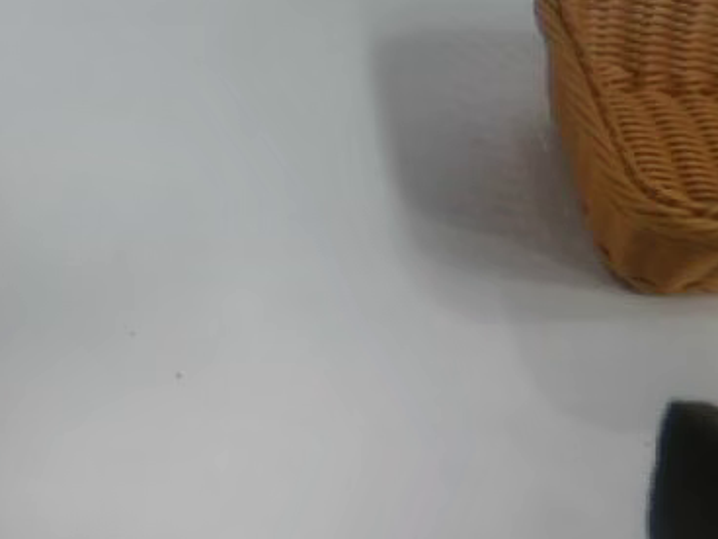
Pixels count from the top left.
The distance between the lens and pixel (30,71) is 20.9 in.
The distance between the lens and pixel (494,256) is 19.0 in.
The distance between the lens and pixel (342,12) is 23.3 in.
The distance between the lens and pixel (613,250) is 18.0 in.
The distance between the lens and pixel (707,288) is 18.3 in.
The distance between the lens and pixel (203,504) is 15.0 in.
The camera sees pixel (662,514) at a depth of 4.9 in.
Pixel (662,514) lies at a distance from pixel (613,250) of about 13.5 in.
